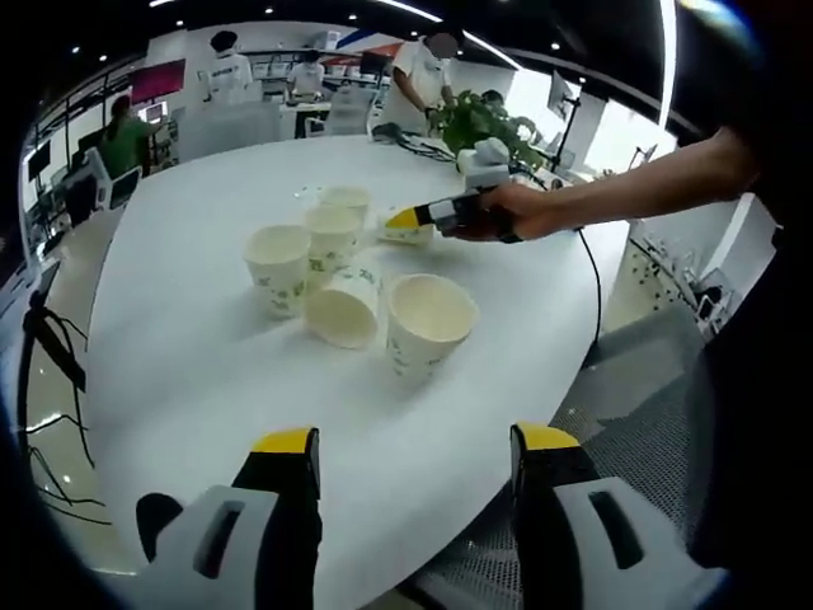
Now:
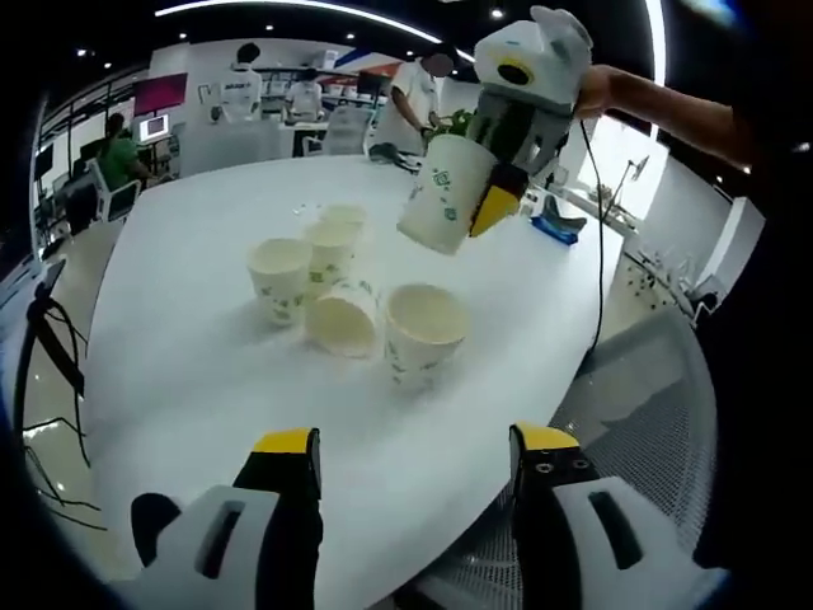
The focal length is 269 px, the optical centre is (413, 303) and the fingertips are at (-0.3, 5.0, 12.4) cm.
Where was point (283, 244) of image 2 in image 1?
[281, 233]
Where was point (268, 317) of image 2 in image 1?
[267, 307]
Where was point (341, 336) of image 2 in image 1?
[342, 328]
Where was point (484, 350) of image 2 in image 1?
[487, 342]
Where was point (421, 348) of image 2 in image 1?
[424, 345]
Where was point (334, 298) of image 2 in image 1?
[335, 290]
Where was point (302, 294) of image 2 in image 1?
[302, 283]
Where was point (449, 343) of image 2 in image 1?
[452, 341]
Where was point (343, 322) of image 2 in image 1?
[344, 314]
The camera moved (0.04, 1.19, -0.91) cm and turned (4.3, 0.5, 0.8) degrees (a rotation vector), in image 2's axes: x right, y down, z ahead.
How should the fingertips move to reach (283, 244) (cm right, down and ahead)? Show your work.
Match in image 1: (281, 233)
Lens distortion: too large to triangulate
Depth by eye ≈ 26.5 cm
Right of the camera ≈ -14.1 cm
Down from the camera ≈ -6.4 cm
From the fingertips = (right, down, depth) - fingertips = (-14.1, -6.4, 26.5) - (-0.3, 5.0, 12.4) = (-13.8, -11.4, 14.1) cm
Would closing now pinch that exact spot? no
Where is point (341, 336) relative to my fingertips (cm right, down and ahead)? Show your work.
Match in image 1: (342, 328)
Lens distortion: small
With the camera's turn undone = (342, 328) rotated by (-4.3, -0.5, -0.8) degrees = (339, 350)
Parallax in y = 350 - 336 = 14 px
Pixels from centre = 350 - 303 = 47 px
Depth = (focal length · move down - pixels from centre · move ahead) / parallax = (269 · 1.19 - 47 · (-0.91)) / 14 = (320.11 - (-42.77)) / 14 = 362.88 / 14 = 25.9 cm
Right of the camera ≈ -7.2 cm
Down from the camera ≈ 3.3 cm
From the fingertips = (right, down, depth) - fingertips = (-7.2, 3.3, 25.9) - (-0.3, 5.0, 12.4) = (-6.9, -1.7, 13.5) cm
Would closing now pinch that exact spot? no
